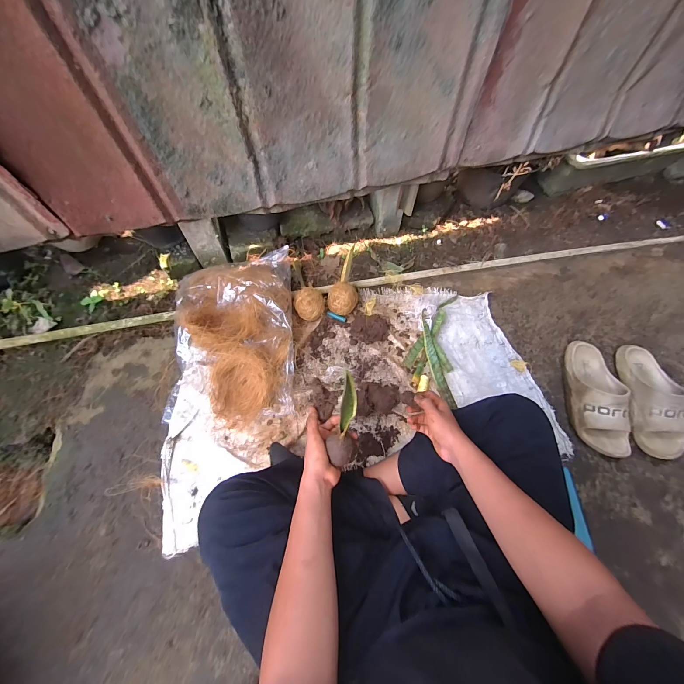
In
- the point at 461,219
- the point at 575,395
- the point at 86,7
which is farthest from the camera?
the point at 461,219

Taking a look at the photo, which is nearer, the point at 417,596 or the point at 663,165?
the point at 417,596

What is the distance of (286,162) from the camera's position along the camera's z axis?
604mm

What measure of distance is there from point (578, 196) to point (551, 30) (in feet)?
2.245

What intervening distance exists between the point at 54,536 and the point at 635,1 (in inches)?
57.92

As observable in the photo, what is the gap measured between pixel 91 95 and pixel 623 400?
118.1 centimetres

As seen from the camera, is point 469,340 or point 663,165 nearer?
point 469,340

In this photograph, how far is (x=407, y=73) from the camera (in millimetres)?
534

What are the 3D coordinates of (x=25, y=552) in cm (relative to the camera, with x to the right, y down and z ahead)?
(-62.4, 41.4, 59.8)

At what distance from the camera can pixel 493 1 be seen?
46.4cm

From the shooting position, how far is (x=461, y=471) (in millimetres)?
498

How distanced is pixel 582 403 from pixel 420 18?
865 millimetres

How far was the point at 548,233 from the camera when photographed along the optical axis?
102.8 centimetres

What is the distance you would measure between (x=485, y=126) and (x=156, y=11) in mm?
604

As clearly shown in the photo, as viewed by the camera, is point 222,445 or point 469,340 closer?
point 222,445

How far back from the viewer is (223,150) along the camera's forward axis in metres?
0.558

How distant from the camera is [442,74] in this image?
0.544 metres

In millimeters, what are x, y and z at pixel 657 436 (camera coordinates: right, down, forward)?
(810, 243, 780)

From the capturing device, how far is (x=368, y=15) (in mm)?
448

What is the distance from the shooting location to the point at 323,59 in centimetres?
48.4

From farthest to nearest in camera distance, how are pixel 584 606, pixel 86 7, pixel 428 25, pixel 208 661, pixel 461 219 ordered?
pixel 461 219
pixel 208 661
pixel 428 25
pixel 86 7
pixel 584 606

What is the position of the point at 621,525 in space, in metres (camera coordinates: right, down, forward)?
(0.641, 0.421, 0.697)

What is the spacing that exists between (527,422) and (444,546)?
273 mm
